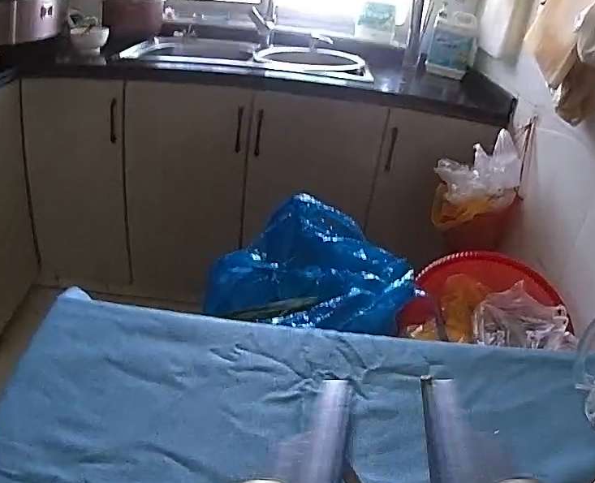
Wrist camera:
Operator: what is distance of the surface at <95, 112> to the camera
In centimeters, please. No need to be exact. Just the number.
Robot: 132
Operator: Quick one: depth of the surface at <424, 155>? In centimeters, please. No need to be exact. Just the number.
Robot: 135
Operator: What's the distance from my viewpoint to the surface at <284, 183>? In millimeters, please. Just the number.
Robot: 1409
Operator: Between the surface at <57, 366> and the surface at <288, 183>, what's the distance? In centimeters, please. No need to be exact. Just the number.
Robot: 103
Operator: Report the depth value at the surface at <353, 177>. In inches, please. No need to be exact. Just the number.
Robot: 55
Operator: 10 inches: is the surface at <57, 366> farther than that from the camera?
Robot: Yes.
